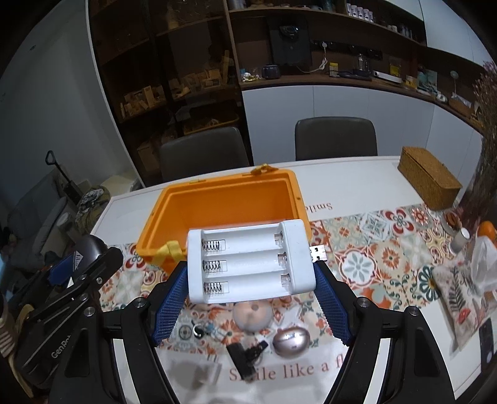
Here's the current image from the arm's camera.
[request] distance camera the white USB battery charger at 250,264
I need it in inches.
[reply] Around 4.5 in
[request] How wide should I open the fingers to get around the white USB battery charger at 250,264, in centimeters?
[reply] Around 4.6 cm
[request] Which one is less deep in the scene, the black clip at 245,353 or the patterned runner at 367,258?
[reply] The black clip
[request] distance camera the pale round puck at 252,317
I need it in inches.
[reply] Around 11.7 in
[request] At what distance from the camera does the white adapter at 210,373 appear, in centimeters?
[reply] Around 24.4 cm
